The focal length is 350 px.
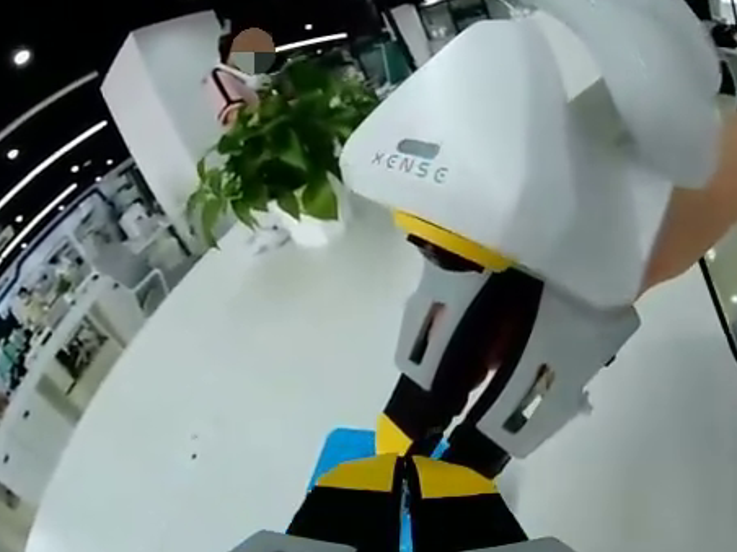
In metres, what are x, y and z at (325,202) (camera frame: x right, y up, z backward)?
(-0.072, 0.120, -0.554)

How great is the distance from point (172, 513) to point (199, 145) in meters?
2.930

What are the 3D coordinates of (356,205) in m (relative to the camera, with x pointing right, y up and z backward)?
(-0.029, 0.157, -0.763)

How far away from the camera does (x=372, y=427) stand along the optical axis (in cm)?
30.7

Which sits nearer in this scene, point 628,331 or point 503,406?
point 628,331

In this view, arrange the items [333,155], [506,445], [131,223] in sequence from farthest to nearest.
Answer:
[131,223], [333,155], [506,445]

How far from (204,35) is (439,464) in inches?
146.62

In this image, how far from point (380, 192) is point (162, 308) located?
3.245 feet

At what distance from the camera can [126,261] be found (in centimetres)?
202.3

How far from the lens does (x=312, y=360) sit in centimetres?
42.1

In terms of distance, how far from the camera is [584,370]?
0.087 metres

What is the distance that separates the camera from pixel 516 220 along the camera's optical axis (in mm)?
49

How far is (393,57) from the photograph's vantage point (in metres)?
1.536

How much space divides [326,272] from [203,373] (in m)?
0.272

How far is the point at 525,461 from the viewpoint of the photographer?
216 millimetres

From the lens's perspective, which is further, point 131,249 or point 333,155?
point 131,249

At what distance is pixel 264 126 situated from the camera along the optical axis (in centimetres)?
50.0
